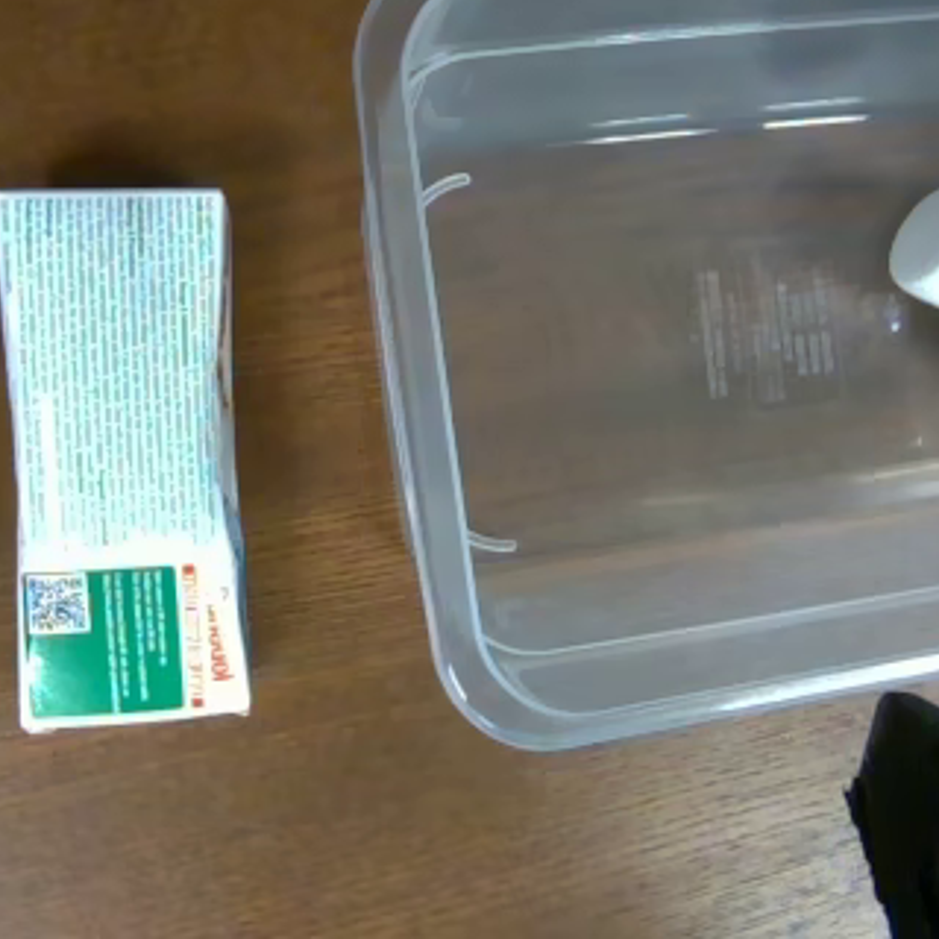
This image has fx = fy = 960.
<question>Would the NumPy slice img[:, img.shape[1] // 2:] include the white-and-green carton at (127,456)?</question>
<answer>No.</answer>
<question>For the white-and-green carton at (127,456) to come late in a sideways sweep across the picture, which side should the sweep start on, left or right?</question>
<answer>Right.</answer>
